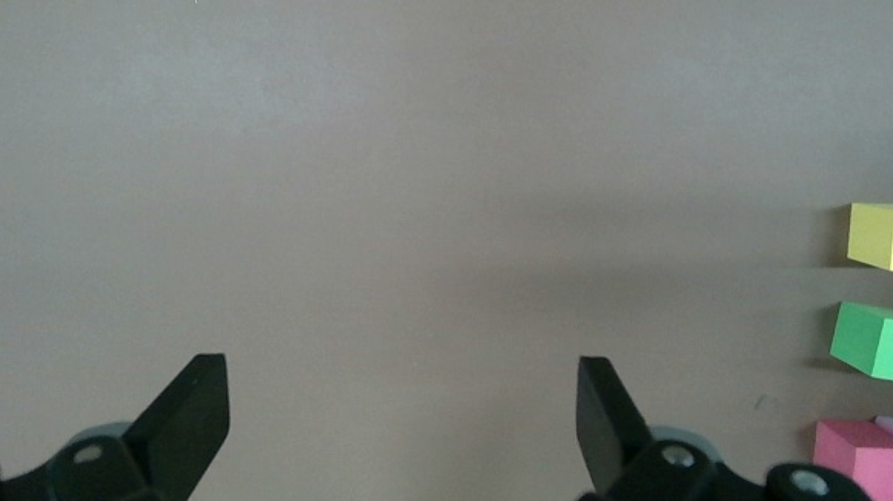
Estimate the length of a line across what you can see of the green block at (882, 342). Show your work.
True size ≈ 7.0 cm
Edges: (876, 377), (888, 309)
Size in pixels = √((888 - 876)² + (377 - 309)²) = 69 px
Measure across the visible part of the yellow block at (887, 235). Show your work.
True size ≈ 6.4 cm
Edges: (887, 205), (887, 269)
Size in pixels = 269 - 205 = 64 px
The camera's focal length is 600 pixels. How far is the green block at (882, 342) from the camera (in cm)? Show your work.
Distance = focal length × true size / size in pixels = 600 × 7.0 / 69 = 60.9 cm
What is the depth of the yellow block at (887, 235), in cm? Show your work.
Distance = focal length × true size / size in pixels = 600 × 6.4 / 64 = 60.0 cm
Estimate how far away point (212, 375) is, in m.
0.14
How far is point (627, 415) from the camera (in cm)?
12.0
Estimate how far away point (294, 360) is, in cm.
63.3
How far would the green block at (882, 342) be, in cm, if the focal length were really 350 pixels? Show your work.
Distance = focal length × true size / size in pixels = 350 × 7.0 / 69 = 35.5 cm
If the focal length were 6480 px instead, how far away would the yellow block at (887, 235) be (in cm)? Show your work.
Distance = focal length × true size / size in pixels = 6480 × 6.4 / 64 = 648.0 cm
